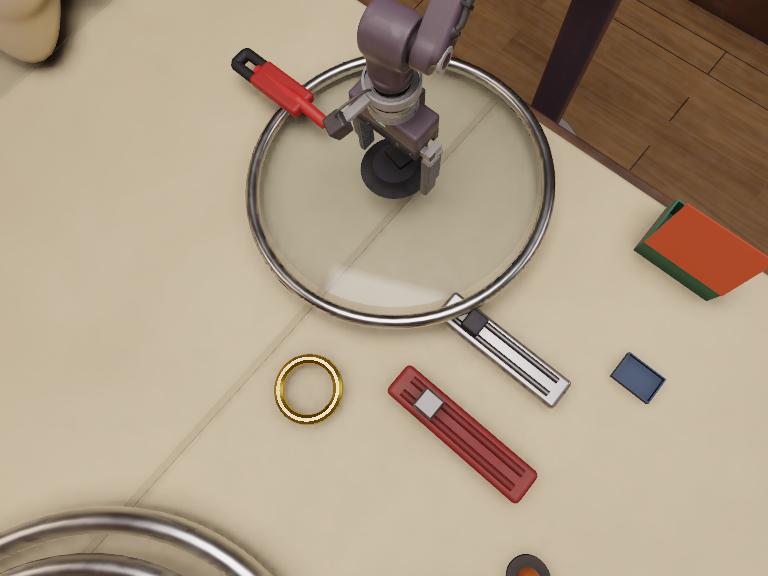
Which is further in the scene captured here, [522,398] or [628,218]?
[628,218]

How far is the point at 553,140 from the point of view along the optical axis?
0.817 metres

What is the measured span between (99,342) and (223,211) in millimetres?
289

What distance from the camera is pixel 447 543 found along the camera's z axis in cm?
67.2

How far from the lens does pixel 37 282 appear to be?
0.805 meters

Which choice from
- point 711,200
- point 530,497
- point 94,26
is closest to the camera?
point 530,497

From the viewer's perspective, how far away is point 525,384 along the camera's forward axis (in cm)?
70.3

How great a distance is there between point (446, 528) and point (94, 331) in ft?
2.057

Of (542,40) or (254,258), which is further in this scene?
(542,40)

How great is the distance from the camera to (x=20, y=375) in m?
0.766

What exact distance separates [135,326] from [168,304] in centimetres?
6.2

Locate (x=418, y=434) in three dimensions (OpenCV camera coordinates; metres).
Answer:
(0.051, 0.217, 0.710)

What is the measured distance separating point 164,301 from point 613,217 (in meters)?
0.743

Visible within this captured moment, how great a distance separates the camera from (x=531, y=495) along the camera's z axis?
26.81 inches

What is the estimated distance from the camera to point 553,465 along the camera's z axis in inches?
27.14

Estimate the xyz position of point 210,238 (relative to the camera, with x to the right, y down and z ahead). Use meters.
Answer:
(-0.292, -0.083, 0.807)

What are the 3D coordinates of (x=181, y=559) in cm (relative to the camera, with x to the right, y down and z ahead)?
(-28.9, 38.8, 68.6)

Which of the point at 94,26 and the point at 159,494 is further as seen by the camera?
the point at 94,26

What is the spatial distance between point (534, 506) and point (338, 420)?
30.4cm

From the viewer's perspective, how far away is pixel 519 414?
2.327 ft

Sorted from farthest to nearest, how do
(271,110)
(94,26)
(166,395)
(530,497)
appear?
1. (94,26)
2. (271,110)
3. (166,395)
4. (530,497)

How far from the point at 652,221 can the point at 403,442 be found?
52.8cm

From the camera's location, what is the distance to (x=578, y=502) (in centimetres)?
67.5
